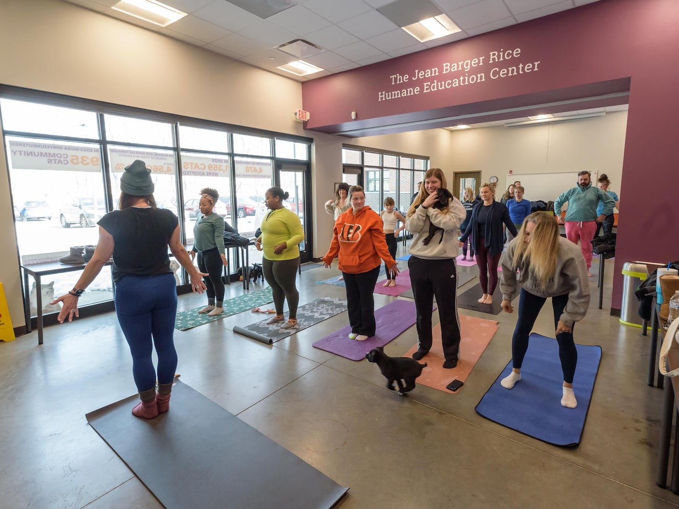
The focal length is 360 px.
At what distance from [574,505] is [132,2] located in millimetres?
6022

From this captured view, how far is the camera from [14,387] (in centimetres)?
293

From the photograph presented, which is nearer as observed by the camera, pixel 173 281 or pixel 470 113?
pixel 173 281

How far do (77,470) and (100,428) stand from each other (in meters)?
0.36

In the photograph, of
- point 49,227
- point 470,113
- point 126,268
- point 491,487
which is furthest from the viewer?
point 470,113

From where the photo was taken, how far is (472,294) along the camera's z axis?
5.27 metres

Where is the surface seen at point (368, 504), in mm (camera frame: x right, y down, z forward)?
(143, 1227, 1790)

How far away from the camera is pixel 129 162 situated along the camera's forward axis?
4.96m

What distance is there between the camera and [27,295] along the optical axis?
408 cm

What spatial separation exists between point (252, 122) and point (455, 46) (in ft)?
11.3

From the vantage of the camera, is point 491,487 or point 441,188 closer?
point 491,487

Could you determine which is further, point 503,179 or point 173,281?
point 503,179

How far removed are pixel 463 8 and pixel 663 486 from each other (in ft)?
15.8

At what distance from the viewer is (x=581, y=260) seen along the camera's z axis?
2.26 metres

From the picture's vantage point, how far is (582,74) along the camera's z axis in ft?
14.0

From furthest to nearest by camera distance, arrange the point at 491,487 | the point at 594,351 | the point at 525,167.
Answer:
the point at 525,167 → the point at 594,351 → the point at 491,487

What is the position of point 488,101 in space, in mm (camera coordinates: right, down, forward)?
(2067, -2130, 5049)

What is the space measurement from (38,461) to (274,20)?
4982 millimetres

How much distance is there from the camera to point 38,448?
224 centimetres

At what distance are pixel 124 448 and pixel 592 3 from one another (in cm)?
610

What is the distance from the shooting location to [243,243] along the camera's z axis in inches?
228

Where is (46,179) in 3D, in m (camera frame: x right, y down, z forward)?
(-3.42, -0.87, 4.27)

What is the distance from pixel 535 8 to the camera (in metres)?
4.28
